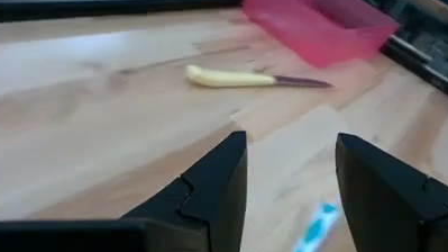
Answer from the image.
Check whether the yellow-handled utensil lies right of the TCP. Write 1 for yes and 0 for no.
0

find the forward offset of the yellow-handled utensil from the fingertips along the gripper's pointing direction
250 mm.

